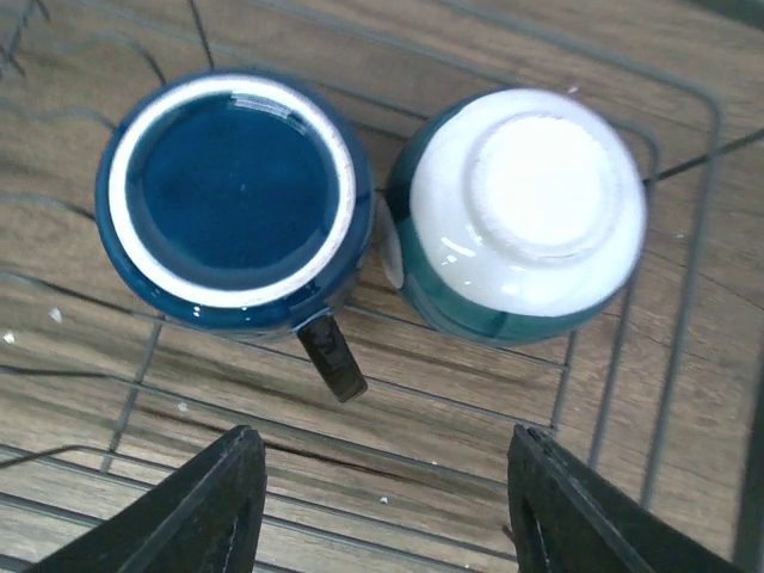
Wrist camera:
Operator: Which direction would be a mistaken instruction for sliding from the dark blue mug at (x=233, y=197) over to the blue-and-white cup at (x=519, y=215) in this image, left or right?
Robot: left
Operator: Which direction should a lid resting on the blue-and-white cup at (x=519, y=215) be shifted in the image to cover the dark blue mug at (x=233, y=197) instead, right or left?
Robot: left
